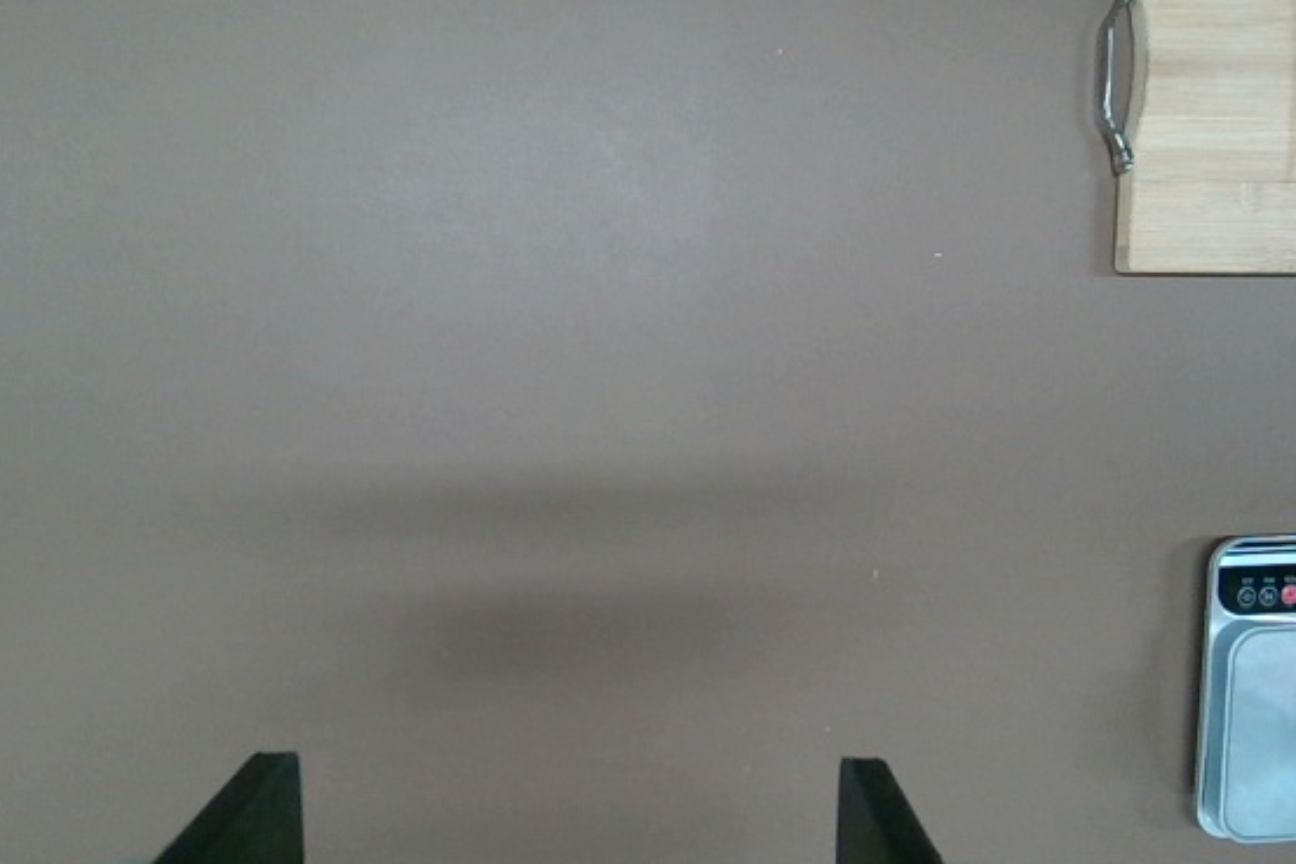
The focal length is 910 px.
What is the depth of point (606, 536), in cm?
56.0
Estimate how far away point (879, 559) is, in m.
0.573
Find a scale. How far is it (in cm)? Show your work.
Location: (1290, 632)
Edges: (1285, 536), (1285, 839)
Apparent size = 839 - 536 = 303 px
Actual size: about 19.7 cm
Depth = focal length * actual size / apparent size = 910 * 19.7 / 303 = 59.2 cm
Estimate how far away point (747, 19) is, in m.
0.526
